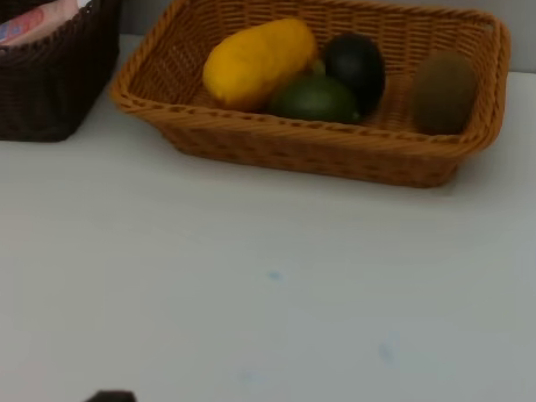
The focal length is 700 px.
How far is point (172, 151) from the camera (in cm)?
58.3
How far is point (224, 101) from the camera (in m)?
0.565
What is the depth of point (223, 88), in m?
0.559
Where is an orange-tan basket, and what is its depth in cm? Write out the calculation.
Position in the image: (327, 152)
Endpoints: (123, 65), (505, 105)
Size in the image = √((505 - 123)² + (105 - 65)²) = 384 px
Physical size ≈ 29.9 cm
Depth = focal length × physical size / size in the image = 700 × 29.9 / 384 = 54.5 cm
